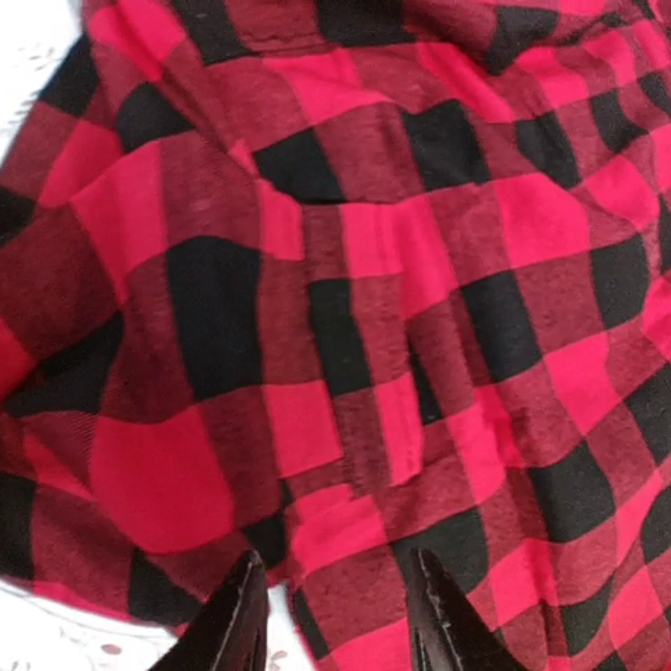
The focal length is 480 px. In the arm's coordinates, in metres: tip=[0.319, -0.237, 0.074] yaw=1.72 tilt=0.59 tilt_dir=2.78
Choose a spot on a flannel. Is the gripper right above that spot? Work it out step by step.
Flannel: pixel (343, 285)
Where the gripper would land: (296, 516)
Error right in the image: about 0.021 m
Error up in the image: about 0.071 m
Image right, in the arm's axes = (cos(yaw), sin(yaw)) = (cos(1.72), sin(1.72)) = (-0.149, 0.989)
Image up, in the arm's axes = (-sin(yaw), cos(yaw)) = (-0.989, -0.149)
Move = error right * image right + error up * image up = 0.021 * (-0.149, 0.989) + 0.071 * (-0.989, -0.149) = (-0.073, 0.010) m
Goal = tip + move = (0.319, -0.237) + (-0.073, 0.010) = (0.246, -0.227) m
Length of the move = sqrt((-0.073)^2 + 0.010^2) = 0.074 m
Lined up (within 0.02 m)? 0.074 >= 0.02, so no
